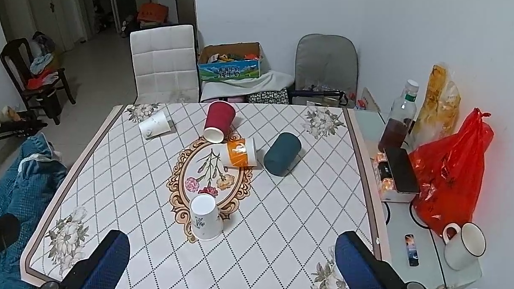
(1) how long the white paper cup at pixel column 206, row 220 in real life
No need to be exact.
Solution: 117 millimeters.
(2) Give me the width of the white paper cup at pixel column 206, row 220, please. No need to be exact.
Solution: 67 millimeters.
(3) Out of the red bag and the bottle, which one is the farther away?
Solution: The bottle.
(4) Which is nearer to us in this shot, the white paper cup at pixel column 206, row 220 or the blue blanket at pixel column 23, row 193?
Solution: The white paper cup.
